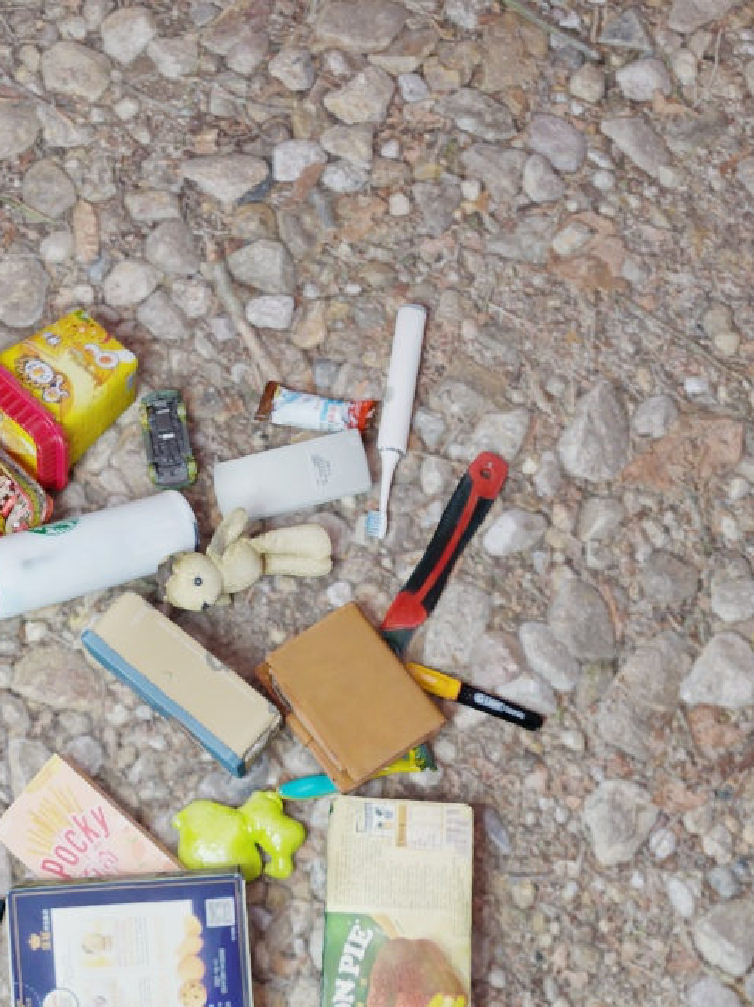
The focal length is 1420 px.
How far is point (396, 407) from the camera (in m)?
1.243
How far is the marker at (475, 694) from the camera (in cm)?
118.6
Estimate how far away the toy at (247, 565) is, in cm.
118.3
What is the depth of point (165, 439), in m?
1.231
